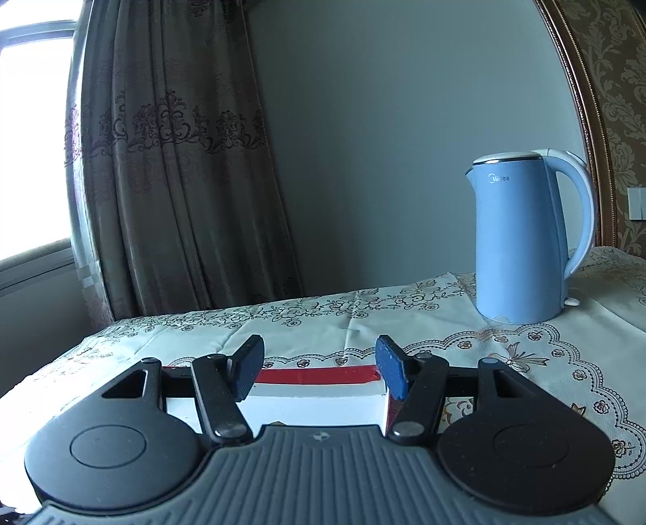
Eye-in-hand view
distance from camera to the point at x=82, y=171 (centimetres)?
66.1
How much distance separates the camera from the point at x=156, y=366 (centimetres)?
8.0
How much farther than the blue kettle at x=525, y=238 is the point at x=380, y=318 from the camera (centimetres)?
15.0
